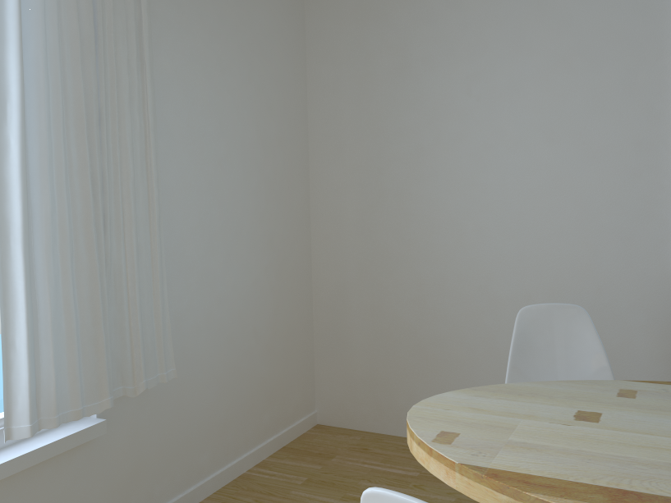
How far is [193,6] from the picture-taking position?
312 centimetres

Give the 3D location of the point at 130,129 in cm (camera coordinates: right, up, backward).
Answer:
(-77, 46, -267)

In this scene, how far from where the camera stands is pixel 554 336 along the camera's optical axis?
2.81 meters

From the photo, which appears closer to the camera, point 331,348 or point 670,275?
point 670,275

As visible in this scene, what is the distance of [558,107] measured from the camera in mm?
3499

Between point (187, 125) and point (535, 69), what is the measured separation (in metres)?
1.71

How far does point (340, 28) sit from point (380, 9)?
25cm

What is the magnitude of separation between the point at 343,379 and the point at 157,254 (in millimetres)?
1670

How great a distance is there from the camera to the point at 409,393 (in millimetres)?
3992

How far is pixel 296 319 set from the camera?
158 inches

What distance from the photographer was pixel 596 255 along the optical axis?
3.50 meters

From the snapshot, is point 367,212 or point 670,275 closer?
point 670,275

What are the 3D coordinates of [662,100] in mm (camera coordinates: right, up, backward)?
(1481, 686, -3300)

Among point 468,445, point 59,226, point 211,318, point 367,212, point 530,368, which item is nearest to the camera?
point 468,445

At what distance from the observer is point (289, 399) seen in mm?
3981

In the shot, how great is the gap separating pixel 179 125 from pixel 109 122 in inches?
19.4

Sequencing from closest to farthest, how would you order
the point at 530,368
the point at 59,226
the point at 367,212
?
the point at 59,226
the point at 530,368
the point at 367,212

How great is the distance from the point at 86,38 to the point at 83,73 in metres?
0.12

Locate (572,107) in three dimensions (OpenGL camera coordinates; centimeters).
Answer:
(113, 69, -347)

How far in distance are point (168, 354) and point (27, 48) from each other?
4.22 feet

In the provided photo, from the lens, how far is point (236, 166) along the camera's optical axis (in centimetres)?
346

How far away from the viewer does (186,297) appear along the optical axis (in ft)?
10.3

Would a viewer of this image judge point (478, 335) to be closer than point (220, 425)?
No
